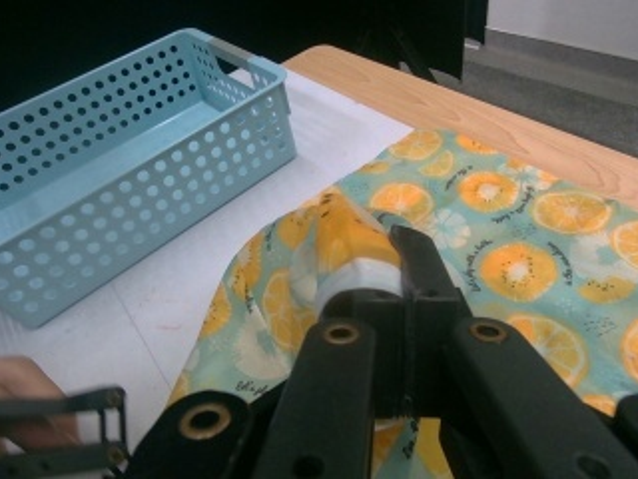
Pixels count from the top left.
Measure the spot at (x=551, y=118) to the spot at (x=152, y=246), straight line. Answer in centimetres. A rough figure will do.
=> ~139 centimetres
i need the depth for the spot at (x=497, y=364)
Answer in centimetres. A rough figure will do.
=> Roughly 6 centimetres.
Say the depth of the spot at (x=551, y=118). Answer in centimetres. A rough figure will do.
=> Maybe 136 centimetres.
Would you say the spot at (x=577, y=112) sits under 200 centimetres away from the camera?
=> yep
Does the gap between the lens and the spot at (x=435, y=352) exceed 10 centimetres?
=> nope
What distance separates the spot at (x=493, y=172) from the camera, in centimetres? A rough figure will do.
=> About 35 centimetres from the camera.
